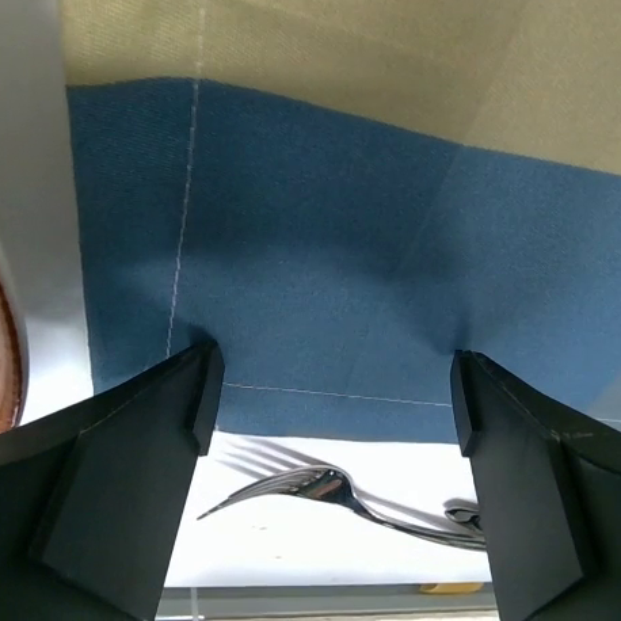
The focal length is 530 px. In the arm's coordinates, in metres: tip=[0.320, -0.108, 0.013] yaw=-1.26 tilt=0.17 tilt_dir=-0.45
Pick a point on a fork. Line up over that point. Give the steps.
Fork: at (319, 482)
Going straight down, the gripper lands at: (331, 355)
Error right in the image ≈ -0.007 m
Error up in the image ≈ -0.080 m
Image right, in the arm's axes = (cos(yaw), sin(yaw)) = (cos(-1.26), sin(-1.26)) = (0.306, -0.952)
Image up, in the arm's axes = (-sin(yaw), cos(yaw)) = (0.952, 0.306)
Move = error right × image right + error up × image up = -0.007 × (0.306, -0.952) + (-0.080) × (0.952, 0.306) = (-0.078, -0.018) m
Target = tip + move = (0.320, -0.108) + (-0.078, -0.018) = (0.242, -0.126) m
Length of the move = √((-0.078)² + (-0.018)²) = 0.080 m
Lined up to begin with (within 0.02 m)? 0.080 ≥ 0.02, so no
